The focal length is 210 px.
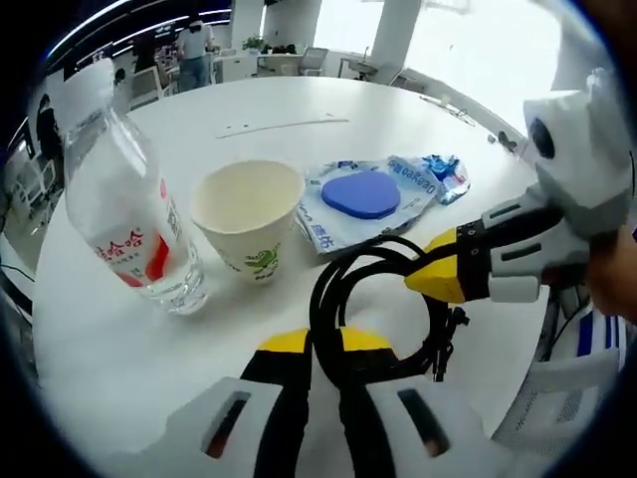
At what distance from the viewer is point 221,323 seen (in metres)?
0.143

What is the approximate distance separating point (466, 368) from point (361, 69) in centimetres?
314.9

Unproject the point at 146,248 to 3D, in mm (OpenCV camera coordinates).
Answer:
(-87, 6, 75)

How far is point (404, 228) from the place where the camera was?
240 mm

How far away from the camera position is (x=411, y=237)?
9.18 inches

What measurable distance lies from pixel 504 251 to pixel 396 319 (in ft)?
0.366

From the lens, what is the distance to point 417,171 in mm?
280

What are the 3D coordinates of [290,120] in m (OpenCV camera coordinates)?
(-0.070, -0.239, 0.383)

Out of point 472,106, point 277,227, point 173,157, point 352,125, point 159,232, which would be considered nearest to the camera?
point 159,232

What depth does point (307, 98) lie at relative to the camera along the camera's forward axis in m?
0.519

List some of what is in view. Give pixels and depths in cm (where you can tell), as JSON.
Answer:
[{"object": "paper cup", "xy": [247, 214], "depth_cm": 15.4}, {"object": "wipes pack", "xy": [366, 195], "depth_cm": 24.8}, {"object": "clear water bottle", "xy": [123, 229]}, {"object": "coiled black cable", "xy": [370, 299]}]

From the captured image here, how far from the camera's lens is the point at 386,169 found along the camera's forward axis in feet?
0.991

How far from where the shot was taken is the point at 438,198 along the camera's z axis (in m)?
0.290

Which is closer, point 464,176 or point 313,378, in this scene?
point 313,378

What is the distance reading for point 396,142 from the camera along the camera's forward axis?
1.314 ft

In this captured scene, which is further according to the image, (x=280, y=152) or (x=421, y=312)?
(x=280, y=152)

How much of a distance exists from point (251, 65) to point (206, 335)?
3292mm

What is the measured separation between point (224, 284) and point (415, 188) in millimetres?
268
